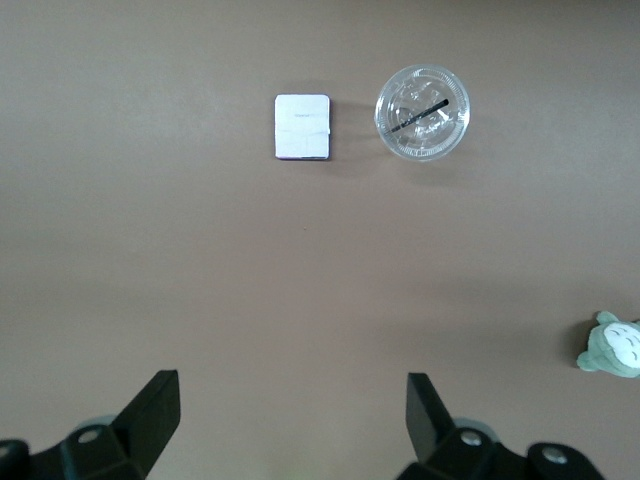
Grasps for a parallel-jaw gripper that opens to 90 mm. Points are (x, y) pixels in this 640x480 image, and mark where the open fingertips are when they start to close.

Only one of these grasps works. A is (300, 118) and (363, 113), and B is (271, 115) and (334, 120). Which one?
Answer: B

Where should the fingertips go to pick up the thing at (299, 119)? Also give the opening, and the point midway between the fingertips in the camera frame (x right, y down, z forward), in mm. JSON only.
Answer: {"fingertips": [[271, 127], [334, 129]], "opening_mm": 90, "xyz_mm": [-28, -159, 546]}

